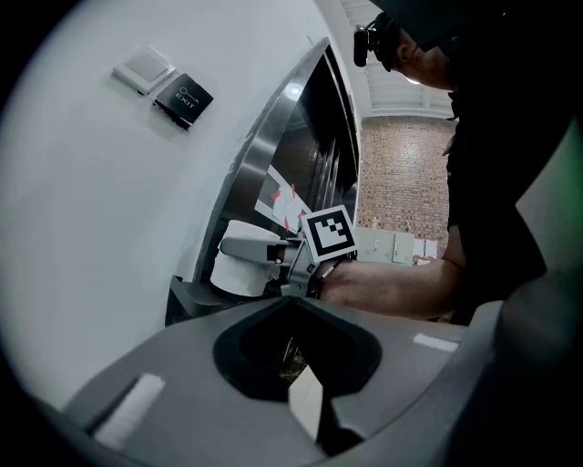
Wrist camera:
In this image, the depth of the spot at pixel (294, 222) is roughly 40 cm.
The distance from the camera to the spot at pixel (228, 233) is 18 cm.
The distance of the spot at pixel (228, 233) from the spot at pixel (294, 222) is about 24 cm.
